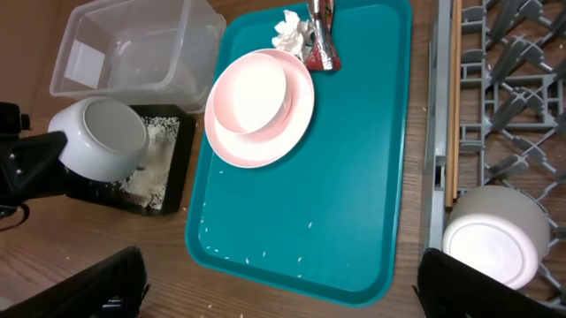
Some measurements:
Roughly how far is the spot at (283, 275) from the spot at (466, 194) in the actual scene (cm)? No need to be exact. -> 24
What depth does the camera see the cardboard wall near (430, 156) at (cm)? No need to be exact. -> no cardboard wall in view
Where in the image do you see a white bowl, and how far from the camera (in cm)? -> (493, 238), 20 cm
